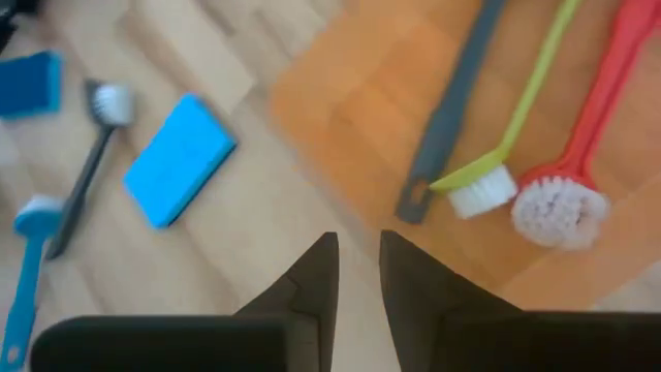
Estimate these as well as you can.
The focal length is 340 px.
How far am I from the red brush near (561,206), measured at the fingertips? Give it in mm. 120 mm
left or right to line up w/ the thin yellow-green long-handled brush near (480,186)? Right
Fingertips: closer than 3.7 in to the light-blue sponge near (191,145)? No
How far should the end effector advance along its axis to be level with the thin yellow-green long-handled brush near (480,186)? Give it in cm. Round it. 7 cm
